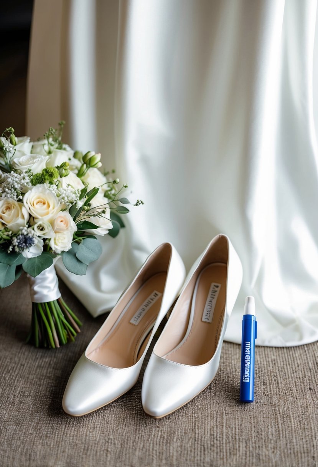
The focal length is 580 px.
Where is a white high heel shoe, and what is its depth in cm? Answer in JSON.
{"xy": [193, 331], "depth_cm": 72.2}
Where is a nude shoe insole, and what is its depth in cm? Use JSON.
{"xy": [203, 318], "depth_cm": 73.5}
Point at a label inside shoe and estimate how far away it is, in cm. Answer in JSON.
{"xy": [211, 302], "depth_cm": 74.8}
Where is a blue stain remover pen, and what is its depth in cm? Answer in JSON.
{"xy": [248, 350], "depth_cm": 65.3}
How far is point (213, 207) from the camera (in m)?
0.770
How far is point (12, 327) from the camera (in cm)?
76.5
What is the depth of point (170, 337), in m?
0.711
